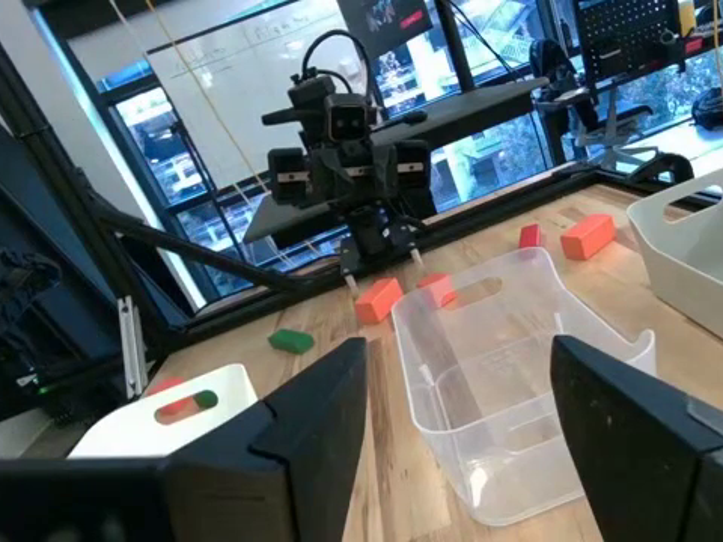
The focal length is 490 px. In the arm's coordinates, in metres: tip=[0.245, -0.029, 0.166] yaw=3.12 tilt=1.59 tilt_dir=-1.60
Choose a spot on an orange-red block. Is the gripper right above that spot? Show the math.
Orange-red block: pixel (437, 283)
Spot straight below the gripper: below the picture
Error right in the picture ≈ -0.028 m
Error up in the picture ≈ 0.308 m
Picture right, in the arm's axes = (cos(yaw), sin(yaw)) = (cos(3.12), sin(3.12)) = (-1.000, 0.022)
Picture up, in the arm's axes = (-sin(yaw), cos(yaw)) = (-0.022, -1.000)
Move = error right × picture right + error up × picture up = -0.028 × (-1.000, 0.022) + 0.308 × (-0.022, -1.000) = (0.021, -0.309) m
New position = tip + move = (0.245, -0.029) + (0.021, -0.309) = (0.266, -0.338) m
Length of the move = √(0.021² + (-0.309)²) = 0.310 m
Lined up (within 0.02 m)? 0.310 ≥ 0.02, so no
